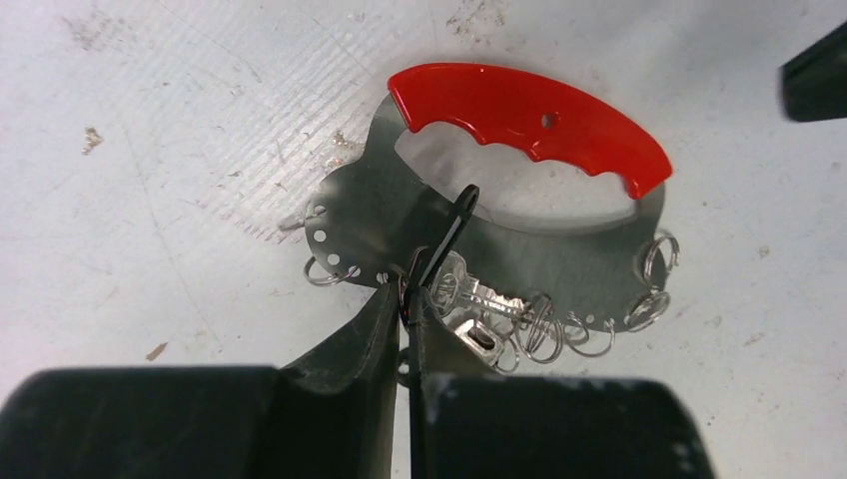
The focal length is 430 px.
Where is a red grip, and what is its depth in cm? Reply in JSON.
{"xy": [515, 109], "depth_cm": 15.8}
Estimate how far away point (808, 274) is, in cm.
19.5
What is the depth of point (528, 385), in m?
0.033
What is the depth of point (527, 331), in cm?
19.2
